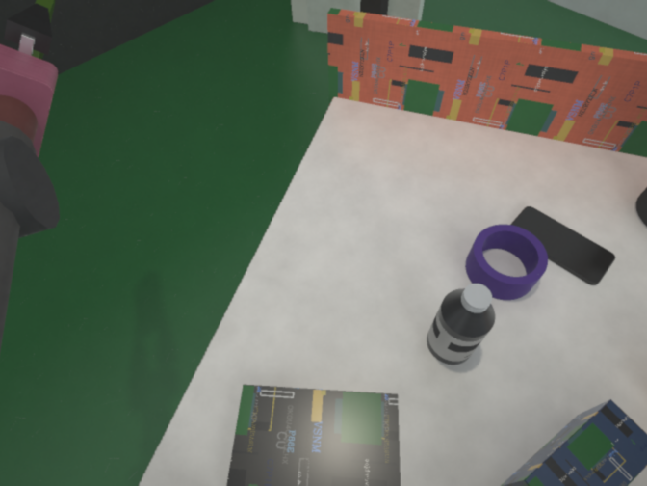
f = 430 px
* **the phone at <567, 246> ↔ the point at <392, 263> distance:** 26.8 cm
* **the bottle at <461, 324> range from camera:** 49.1 cm
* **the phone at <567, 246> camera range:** 66.4 cm
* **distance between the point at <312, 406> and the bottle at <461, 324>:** 20.4 cm
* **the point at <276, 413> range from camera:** 52.3 cm
